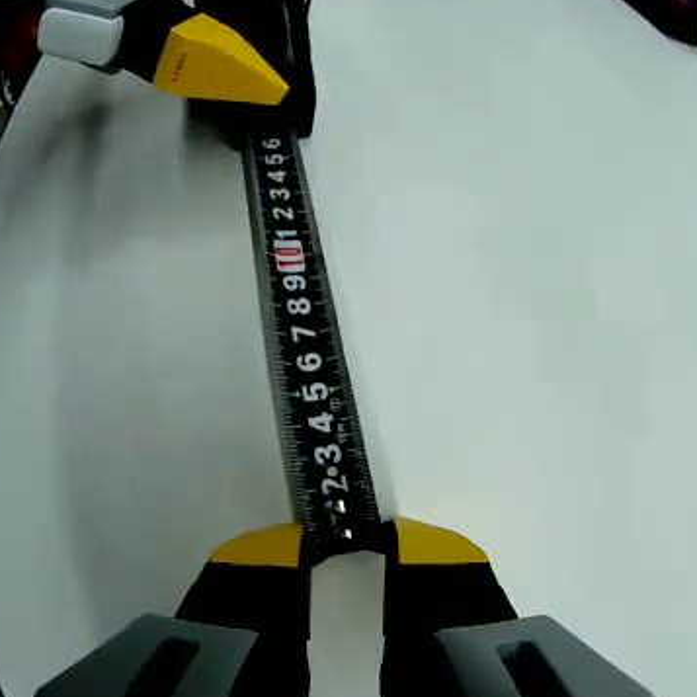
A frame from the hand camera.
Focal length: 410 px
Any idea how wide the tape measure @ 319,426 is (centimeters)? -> 2.3 cm, roughly.
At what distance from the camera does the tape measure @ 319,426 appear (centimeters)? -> 11.7 cm, roughly.
